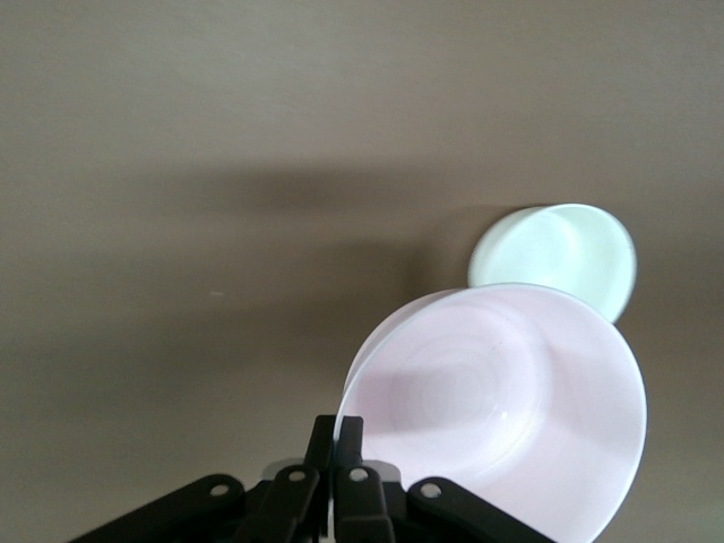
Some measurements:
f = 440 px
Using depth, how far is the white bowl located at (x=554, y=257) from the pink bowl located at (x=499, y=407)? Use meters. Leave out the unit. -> 0.197
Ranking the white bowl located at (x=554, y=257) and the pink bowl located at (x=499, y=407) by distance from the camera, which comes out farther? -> white bowl
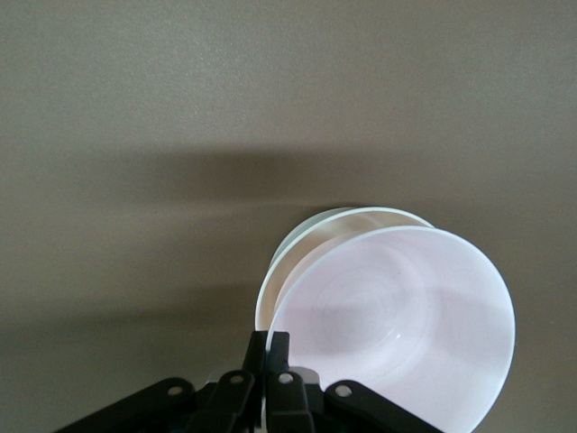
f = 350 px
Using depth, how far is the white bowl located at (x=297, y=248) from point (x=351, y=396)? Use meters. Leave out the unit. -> 0.103
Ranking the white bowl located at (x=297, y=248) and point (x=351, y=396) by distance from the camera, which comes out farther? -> white bowl located at (x=297, y=248)
